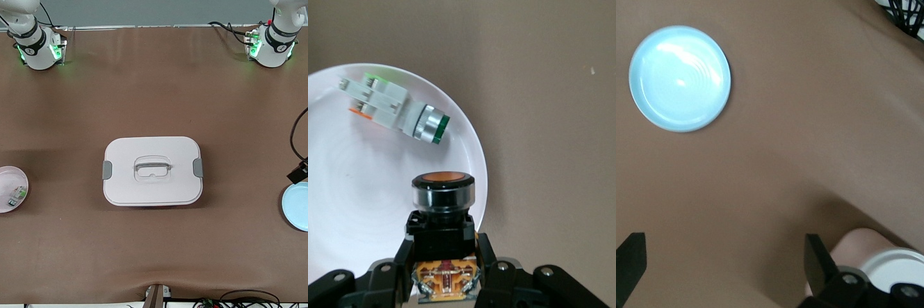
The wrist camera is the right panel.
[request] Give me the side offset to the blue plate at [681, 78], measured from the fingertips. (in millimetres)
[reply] left 103 millimetres
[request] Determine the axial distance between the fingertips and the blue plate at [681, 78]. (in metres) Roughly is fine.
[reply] 0.35 metres
